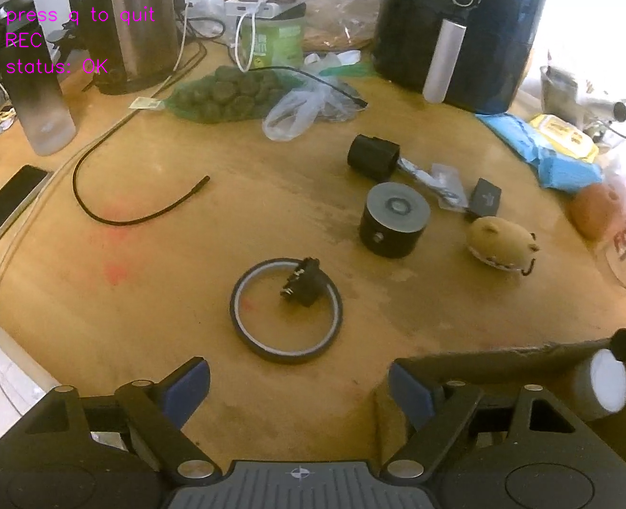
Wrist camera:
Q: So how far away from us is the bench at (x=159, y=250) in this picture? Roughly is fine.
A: 302 millimeters
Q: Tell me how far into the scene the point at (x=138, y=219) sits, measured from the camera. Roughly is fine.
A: 319 millimeters
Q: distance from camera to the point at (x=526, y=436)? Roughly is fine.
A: 61 millimeters
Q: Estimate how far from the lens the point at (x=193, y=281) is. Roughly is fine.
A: 287 millimeters
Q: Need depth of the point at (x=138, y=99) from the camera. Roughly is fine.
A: 408 millimeters
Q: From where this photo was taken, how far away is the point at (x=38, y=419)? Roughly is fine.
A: 64 millimeters
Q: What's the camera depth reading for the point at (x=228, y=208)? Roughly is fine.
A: 338 millimeters
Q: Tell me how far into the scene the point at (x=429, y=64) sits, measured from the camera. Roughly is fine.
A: 463 millimeters
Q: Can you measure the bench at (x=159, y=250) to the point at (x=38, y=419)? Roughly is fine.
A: 252 millimeters
